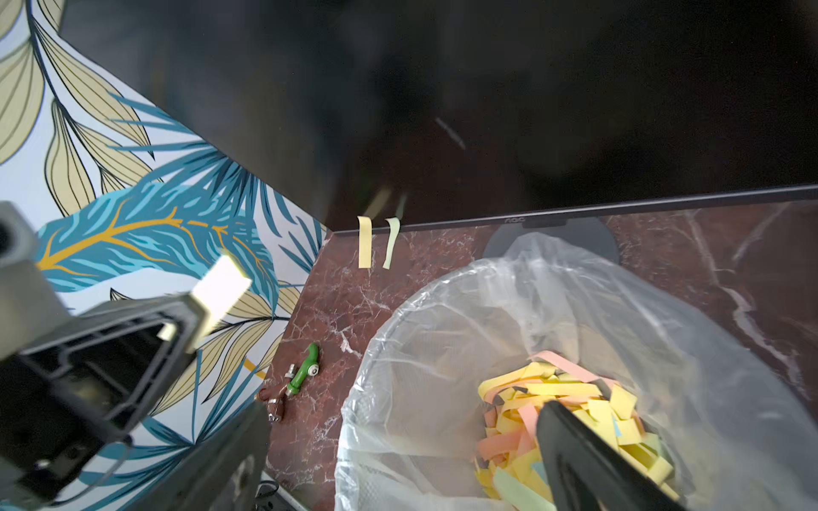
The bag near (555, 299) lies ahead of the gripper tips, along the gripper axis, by 0.101 meters.
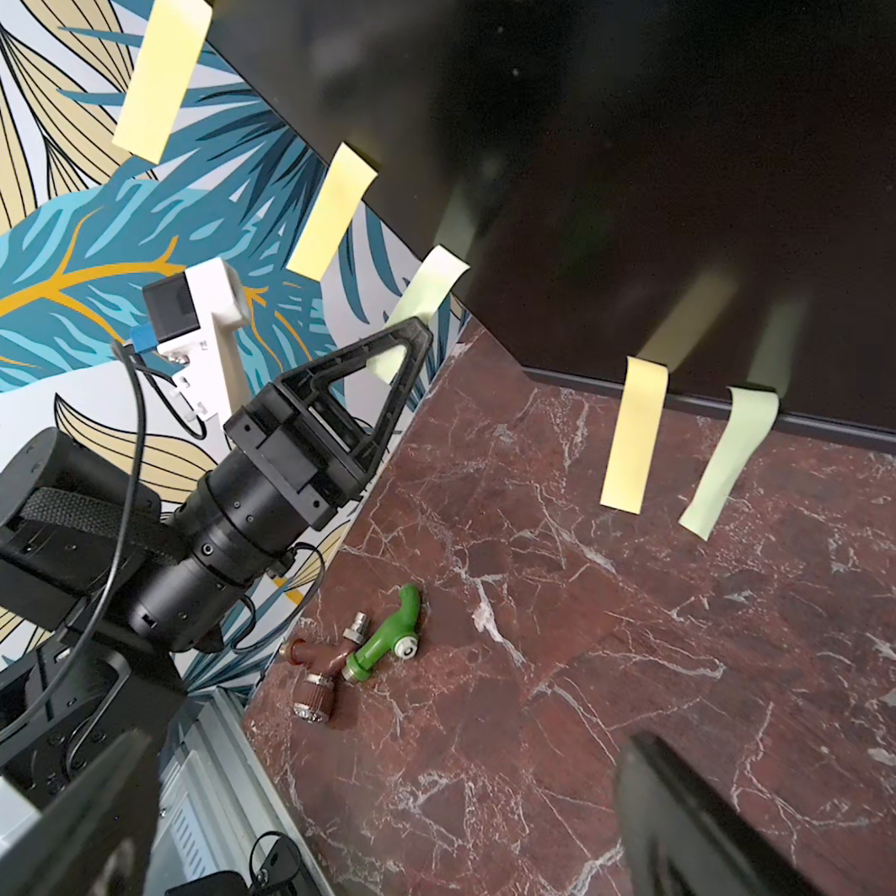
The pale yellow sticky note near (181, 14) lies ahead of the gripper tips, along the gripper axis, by 0.187 meters.
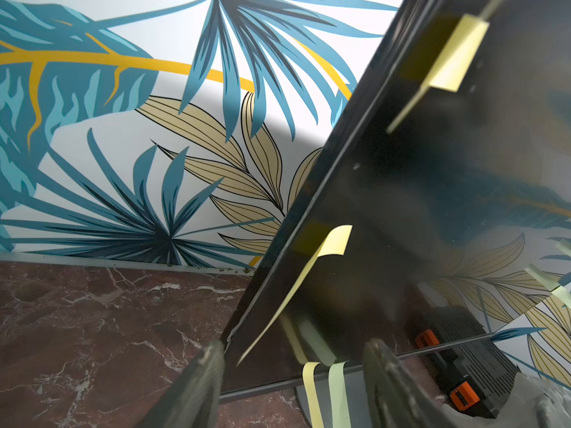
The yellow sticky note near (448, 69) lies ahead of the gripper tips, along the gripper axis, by 0.034 meters.
